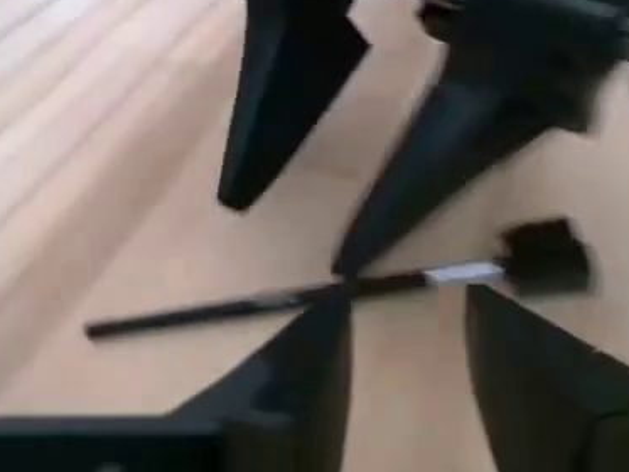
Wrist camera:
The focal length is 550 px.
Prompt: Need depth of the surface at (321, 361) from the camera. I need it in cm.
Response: 7.3cm

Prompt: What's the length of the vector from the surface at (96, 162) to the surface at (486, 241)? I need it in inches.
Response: 6.0in

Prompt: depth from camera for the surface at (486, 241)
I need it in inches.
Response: 6.8in

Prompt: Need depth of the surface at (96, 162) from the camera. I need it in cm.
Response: 22.2cm

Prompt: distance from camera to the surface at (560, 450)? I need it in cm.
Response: 6.4cm

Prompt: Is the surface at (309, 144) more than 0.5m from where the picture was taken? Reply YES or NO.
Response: NO

